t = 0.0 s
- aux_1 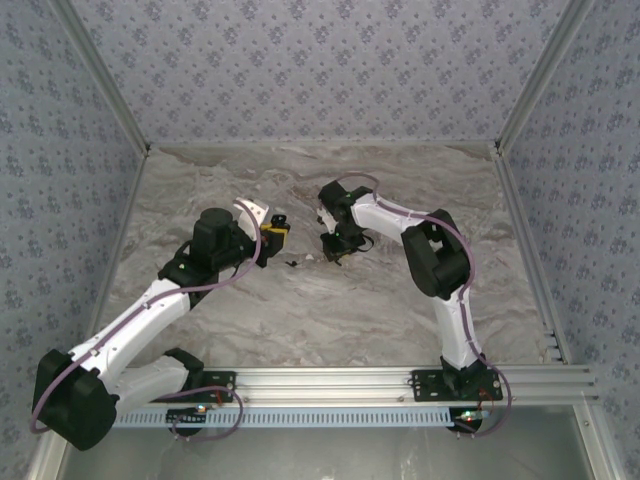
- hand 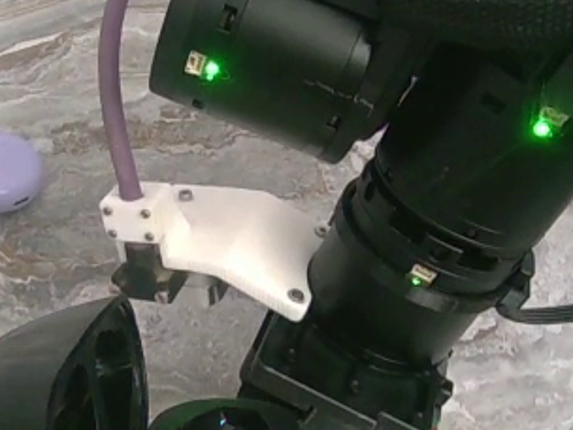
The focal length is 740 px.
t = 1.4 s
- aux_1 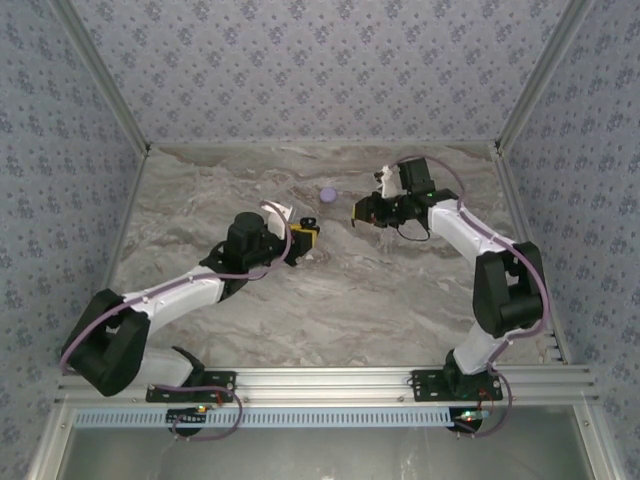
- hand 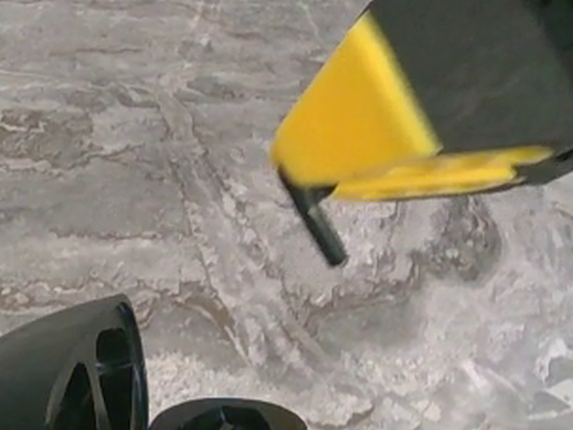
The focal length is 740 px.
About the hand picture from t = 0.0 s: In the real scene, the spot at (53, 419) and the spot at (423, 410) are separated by 0.20 m, point to point.
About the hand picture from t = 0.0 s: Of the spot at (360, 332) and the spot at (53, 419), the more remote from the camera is the spot at (360, 332).
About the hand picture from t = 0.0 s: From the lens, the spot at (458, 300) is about 0.23 m away.
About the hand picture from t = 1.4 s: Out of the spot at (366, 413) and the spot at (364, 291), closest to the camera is the spot at (366, 413).
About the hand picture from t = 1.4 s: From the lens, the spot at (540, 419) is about 0.40 m away.
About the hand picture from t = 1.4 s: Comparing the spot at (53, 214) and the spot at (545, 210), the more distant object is the spot at (545, 210).
